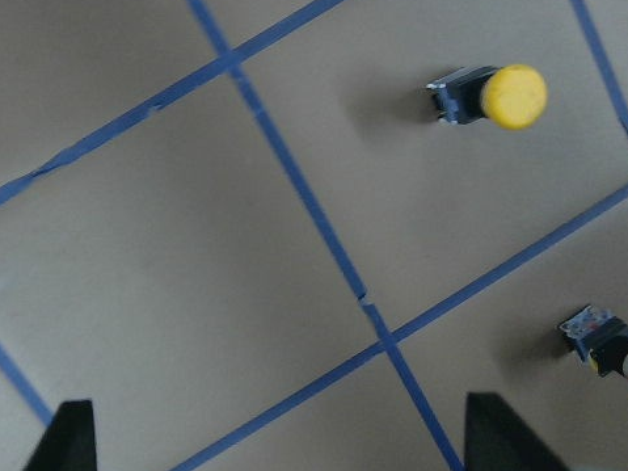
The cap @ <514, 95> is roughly 41 mm across.
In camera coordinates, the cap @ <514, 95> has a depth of 396 mm.
